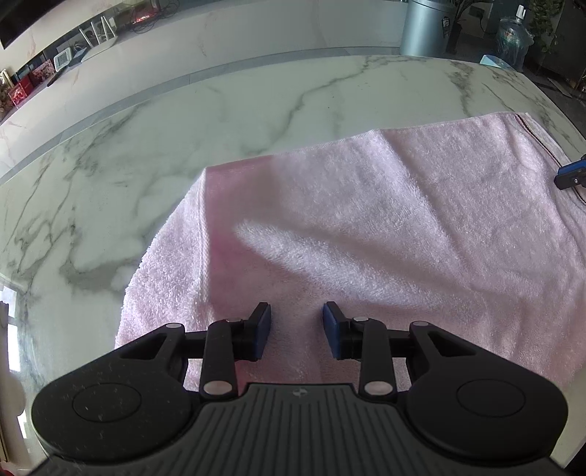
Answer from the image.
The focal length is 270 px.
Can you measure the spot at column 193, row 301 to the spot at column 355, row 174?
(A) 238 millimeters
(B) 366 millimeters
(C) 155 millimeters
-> C
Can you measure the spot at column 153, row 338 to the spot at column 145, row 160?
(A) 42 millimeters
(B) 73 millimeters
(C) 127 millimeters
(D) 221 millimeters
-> D
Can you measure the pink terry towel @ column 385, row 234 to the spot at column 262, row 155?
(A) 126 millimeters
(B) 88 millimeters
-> A
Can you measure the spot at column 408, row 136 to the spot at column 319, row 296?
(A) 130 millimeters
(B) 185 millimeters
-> B
